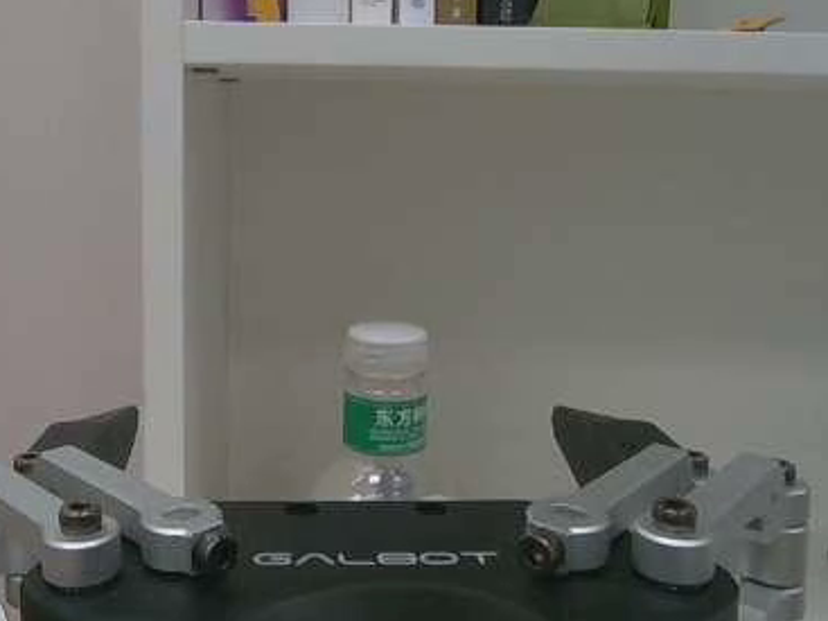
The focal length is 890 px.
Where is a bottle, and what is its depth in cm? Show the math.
Pixel: (384, 355)
Endpoints: (344, 408), (424, 420)
Span in pixels = √((424 − 344)² + (420 − 408)²) = 81 px
Actual span ≈ 3.9 cm
Depth = focal length × actual span / span in pixels = 890 × 3.9 / 81 = 42.9 cm
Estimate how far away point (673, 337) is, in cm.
64.2
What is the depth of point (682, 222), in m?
0.632
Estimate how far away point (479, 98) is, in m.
0.621
